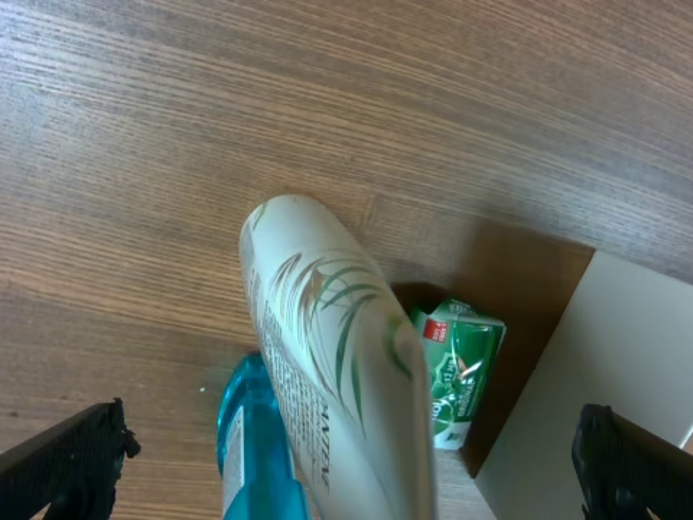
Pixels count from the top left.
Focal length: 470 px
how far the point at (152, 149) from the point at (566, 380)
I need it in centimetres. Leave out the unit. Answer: 26.7
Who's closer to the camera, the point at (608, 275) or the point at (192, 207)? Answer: point at (192, 207)
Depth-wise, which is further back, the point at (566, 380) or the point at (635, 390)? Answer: point at (566, 380)
